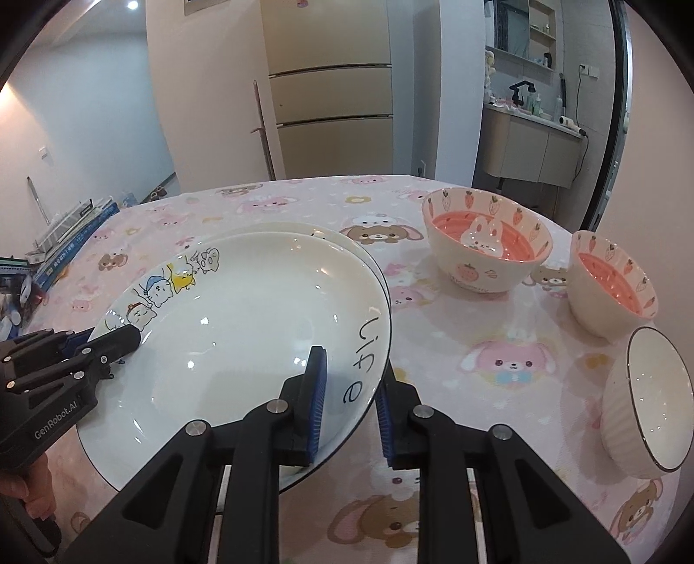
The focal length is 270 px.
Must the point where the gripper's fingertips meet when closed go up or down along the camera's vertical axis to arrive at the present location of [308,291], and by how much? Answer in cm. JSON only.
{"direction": "up", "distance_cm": 3.5}

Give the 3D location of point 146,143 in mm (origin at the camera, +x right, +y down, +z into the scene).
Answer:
(-2505, -1837, 2275)

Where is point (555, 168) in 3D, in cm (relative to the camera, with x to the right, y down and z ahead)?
(132.7, -76.3, 116.5)

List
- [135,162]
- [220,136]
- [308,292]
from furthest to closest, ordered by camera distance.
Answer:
[135,162] → [220,136] → [308,292]

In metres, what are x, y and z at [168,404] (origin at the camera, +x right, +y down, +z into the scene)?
(-0.113, 0.073, 0.130)

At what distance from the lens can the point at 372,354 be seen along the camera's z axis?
11.3 cm

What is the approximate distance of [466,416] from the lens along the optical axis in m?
0.143

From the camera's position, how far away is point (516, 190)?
1.714 m

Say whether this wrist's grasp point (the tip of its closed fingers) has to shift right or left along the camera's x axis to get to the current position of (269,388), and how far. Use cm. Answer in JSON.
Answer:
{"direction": "left", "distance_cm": 4.5}

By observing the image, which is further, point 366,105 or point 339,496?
point 366,105

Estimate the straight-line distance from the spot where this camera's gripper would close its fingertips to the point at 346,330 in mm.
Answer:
23

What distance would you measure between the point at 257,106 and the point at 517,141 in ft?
4.665

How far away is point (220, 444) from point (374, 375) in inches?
2.45

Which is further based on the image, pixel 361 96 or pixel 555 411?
pixel 361 96

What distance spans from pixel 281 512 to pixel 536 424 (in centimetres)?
16.9

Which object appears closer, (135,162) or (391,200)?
(391,200)

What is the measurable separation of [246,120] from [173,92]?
60.5 centimetres

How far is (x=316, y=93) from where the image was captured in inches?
35.45

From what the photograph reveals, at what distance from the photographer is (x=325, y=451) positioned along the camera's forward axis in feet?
0.254

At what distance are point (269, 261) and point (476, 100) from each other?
1369 millimetres

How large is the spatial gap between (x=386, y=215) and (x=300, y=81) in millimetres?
977

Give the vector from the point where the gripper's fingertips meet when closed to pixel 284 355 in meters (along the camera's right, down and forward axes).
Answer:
(-0.038, 0.003, 0.026)

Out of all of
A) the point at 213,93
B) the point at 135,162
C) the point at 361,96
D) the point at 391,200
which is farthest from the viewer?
the point at 135,162

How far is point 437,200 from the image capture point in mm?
235

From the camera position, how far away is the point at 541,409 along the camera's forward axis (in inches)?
5.33

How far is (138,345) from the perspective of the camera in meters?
0.149

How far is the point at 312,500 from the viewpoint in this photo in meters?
0.112
